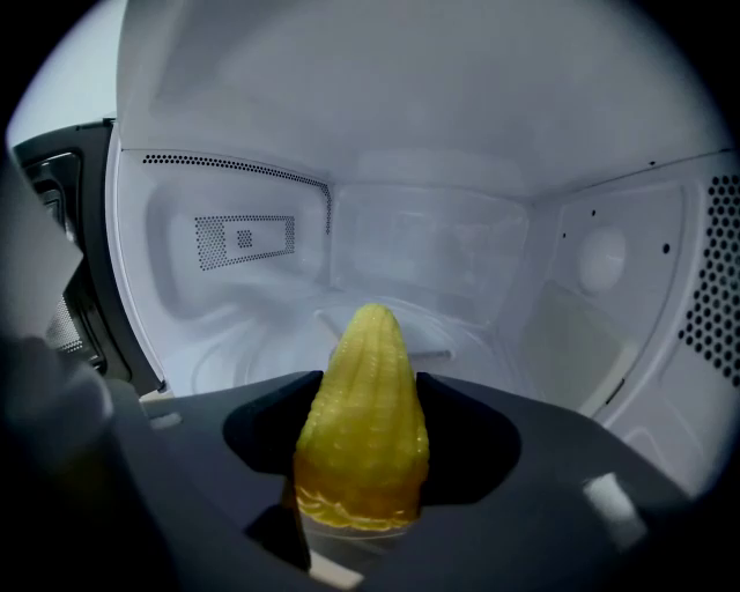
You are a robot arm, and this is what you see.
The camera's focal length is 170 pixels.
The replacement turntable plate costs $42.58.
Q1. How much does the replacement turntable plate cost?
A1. The replacement turntable plate costs $42.58.

Q2. How far does the perforated vent seen at column 243, row 237 lie from the point of view of this shot? A rough figure will do.
A2. Roughly 0.18 meters

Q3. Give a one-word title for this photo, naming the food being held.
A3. Corn

Q4. What's the z-distance of point column 392, row 290 from the camera? A rough figure will do.
A4. Roughly 0.28 meters

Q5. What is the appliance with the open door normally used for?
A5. Heating food

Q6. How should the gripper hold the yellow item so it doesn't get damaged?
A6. Gently, without squeezing hard

